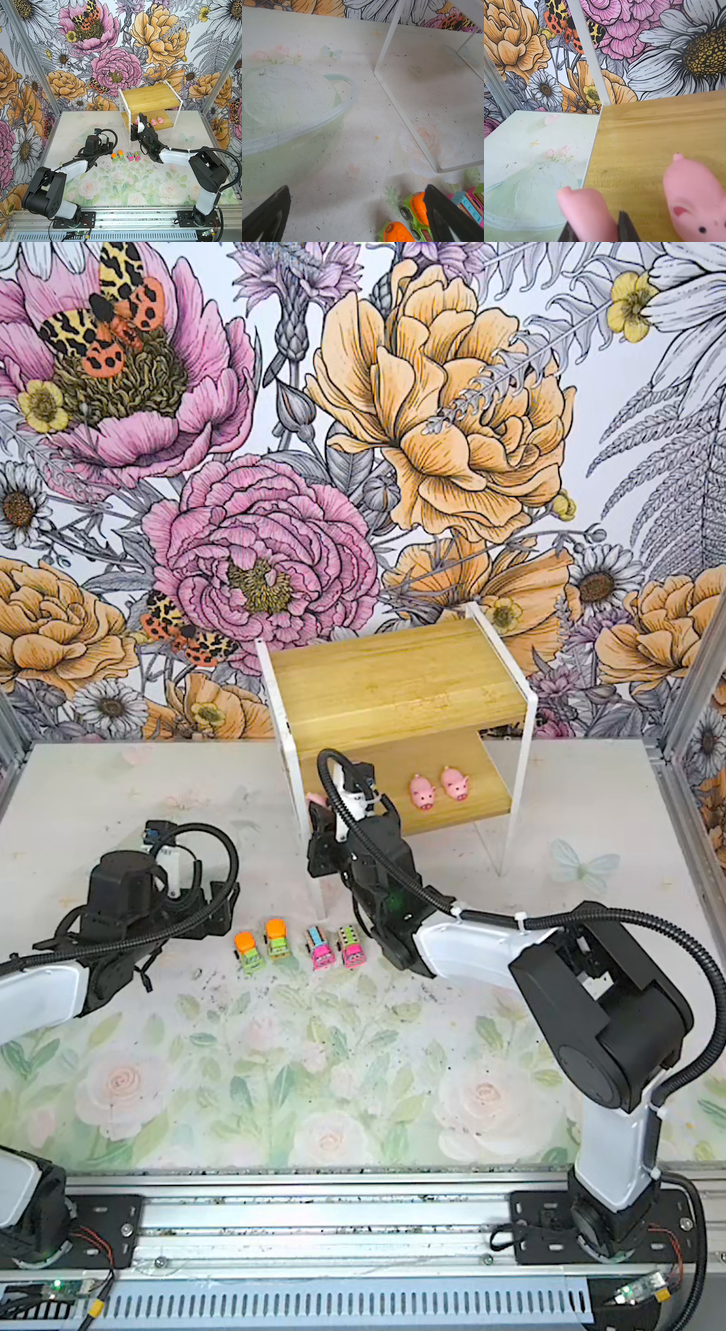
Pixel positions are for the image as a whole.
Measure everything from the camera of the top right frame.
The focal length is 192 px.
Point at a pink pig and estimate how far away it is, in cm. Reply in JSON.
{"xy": [587, 208], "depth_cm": 8.1}
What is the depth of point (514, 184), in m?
0.405
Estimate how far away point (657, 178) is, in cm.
13.9
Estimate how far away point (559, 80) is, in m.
0.547
